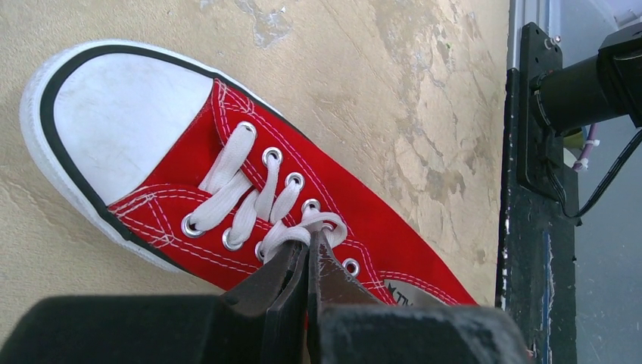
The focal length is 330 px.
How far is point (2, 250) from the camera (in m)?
0.126
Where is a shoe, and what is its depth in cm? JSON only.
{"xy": [183, 166], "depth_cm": 12.4}
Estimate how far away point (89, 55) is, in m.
0.112
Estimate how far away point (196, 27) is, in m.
0.180
